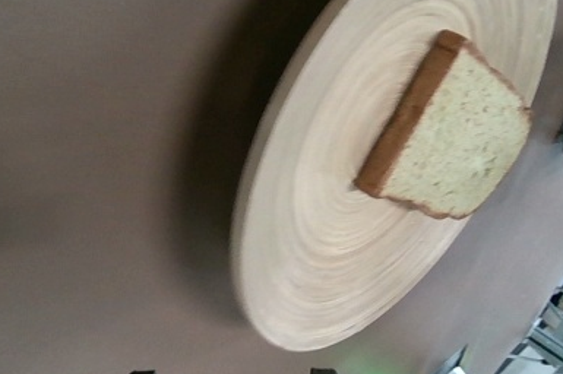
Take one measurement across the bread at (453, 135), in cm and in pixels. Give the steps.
True span ≈ 9.9 cm
Edge pixels: (413, 206), (492, 69)
Span in pixels = √((492 - 413)² + (206 - 69)²) = 158 px
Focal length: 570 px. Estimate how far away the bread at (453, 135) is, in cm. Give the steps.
Distance from the camera = focal length · true span / span in pixels = 570 · 9.9 / 158 = 35.7 cm
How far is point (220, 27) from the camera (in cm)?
25.2
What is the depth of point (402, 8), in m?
0.283
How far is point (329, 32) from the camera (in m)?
0.225
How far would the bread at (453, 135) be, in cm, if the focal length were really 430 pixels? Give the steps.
Distance from the camera = focal length · true span / span in pixels = 430 · 9.9 / 158 = 26.9 cm
